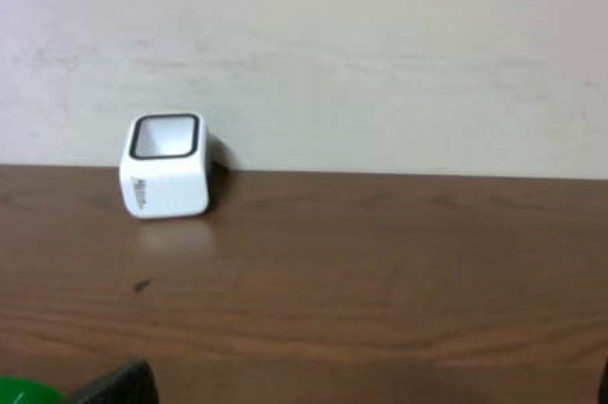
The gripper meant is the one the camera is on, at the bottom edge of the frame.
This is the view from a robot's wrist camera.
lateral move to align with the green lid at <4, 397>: left by 176 millimetres
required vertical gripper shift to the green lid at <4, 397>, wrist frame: down by 87 millimetres
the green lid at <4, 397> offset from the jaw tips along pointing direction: 85 millimetres
